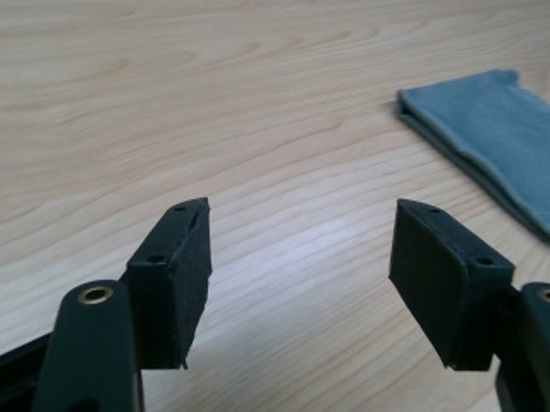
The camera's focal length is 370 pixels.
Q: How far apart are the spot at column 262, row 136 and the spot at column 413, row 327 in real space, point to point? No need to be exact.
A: 12cm
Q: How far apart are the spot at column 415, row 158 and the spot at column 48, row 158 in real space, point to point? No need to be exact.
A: 18cm
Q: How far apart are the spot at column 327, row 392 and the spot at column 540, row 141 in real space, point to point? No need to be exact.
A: 22cm
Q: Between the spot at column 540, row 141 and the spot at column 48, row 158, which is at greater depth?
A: The spot at column 540, row 141
